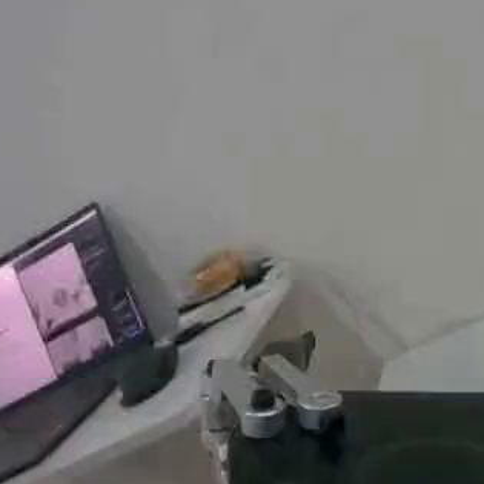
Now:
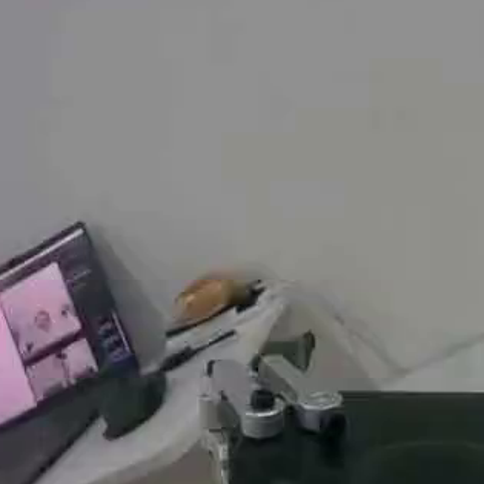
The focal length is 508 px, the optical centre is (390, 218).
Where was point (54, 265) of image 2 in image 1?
[70, 245]
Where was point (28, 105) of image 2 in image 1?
[42, 89]
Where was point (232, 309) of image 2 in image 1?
[241, 286]
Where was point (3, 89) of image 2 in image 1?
[18, 74]
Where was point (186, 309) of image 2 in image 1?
[197, 286]
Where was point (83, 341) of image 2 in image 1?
[100, 318]
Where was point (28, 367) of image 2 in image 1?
[48, 343]
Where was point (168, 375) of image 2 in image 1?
[180, 349]
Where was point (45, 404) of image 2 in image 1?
[65, 377]
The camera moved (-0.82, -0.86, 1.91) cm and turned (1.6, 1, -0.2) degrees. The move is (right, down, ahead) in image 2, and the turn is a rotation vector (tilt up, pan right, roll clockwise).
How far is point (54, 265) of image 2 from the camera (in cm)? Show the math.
Same point in image 1: (70, 245)
Lens distortion: small
With the camera's turn undone = (70, 245) rotated by (-1.6, -1, 0.2) degrees = (57, 258)
Disparity in y = 258 - 265 = -7 px, too small to triangulate
Depth ~ 77.9 cm
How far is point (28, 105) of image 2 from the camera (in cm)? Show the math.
Same point in image 1: (42, 89)
Lens distortion: small
With the camera's turn undone = (42, 89) rotated by (-1.6, -1, 0.2) degrees = (32, 101)
Disparity in x = 32 - 28 = 4 px, too small to triangulate
Depth ~ 74.2 cm
